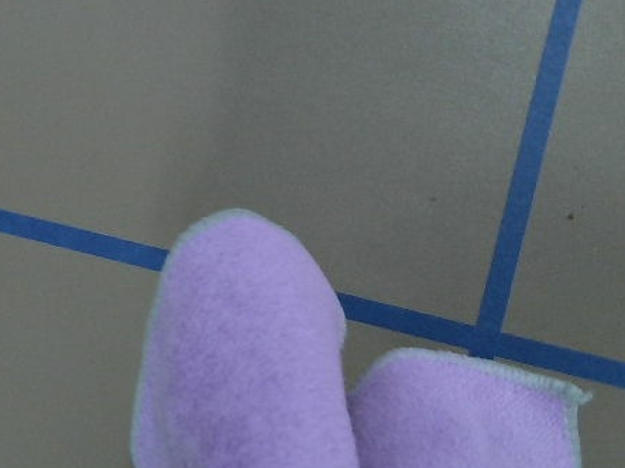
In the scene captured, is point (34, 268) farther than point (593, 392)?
Yes

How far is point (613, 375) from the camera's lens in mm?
260

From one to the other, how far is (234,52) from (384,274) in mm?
114

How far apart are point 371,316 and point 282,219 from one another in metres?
0.055

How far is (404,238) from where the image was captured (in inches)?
10.68

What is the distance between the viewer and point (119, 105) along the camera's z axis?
0.935 ft

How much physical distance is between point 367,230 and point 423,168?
0.034 meters

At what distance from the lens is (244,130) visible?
280mm

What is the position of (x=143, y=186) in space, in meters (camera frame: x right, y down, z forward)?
(-0.074, -0.021, 0.281)

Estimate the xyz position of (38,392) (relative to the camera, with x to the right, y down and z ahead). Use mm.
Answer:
(-119, 69, 277)

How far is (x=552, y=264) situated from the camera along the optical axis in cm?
26.6

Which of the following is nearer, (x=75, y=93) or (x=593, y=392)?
(x=593, y=392)

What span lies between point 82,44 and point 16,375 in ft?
0.491

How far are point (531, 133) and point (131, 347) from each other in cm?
18.9

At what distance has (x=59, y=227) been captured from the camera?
0.927 feet

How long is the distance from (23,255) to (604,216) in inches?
9.64

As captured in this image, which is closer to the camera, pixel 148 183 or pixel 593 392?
pixel 593 392

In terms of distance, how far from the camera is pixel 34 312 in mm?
280

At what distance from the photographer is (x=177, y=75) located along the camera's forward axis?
0.933 feet

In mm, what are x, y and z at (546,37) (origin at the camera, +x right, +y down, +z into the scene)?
(95, -80, 274)

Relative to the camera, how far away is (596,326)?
0.262 metres
